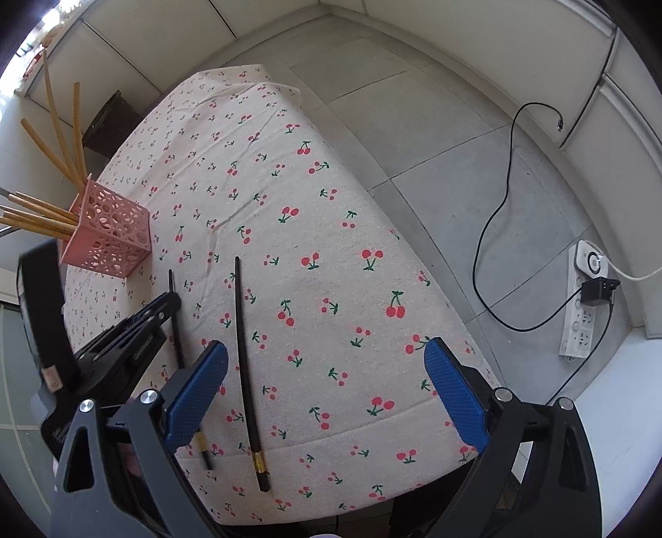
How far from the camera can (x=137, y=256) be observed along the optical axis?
0.235 meters

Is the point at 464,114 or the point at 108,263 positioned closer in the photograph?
the point at 108,263

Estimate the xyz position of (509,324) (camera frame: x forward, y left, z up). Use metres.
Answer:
(0.347, -0.312, -0.087)

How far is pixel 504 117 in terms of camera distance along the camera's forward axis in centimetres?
41.4

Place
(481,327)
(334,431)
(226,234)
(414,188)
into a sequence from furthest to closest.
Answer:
(414,188) → (481,327) → (226,234) → (334,431)

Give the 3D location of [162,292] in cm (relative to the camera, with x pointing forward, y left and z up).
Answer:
(22.3, 16.8, -1.9)

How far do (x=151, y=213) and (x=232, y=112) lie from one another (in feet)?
0.530

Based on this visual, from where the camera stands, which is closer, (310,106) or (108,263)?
(108,263)

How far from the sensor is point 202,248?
8.53 inches

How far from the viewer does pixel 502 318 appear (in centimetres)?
35.4

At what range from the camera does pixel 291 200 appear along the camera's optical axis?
0.199m

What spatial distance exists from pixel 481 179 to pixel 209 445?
1.908ft

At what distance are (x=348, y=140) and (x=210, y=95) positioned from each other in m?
0.322

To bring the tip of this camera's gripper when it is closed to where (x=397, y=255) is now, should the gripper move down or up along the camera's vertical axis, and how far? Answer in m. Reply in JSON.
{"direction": "up", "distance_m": 0.048}

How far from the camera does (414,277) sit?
0.525 feet

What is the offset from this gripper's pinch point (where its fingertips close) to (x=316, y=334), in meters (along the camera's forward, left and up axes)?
(0.041, 0.008, -0.005)

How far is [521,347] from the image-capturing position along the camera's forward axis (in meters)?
0.331

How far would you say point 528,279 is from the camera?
350 mm

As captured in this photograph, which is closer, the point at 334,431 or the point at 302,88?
the point at 334,431

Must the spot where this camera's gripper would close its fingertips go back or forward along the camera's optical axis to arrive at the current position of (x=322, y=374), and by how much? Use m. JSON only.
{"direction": "forward", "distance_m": 0.034}

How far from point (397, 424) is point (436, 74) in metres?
0.772

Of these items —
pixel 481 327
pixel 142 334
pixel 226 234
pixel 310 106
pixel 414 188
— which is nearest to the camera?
pixel 142 334

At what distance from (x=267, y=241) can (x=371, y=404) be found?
0.468 feet

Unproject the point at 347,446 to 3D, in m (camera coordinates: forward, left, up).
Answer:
(0.146, -0.015, -0.119)

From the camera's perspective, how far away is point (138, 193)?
276mm

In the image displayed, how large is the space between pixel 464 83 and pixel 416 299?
678 millimetres

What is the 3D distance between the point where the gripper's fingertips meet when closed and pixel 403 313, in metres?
0.056
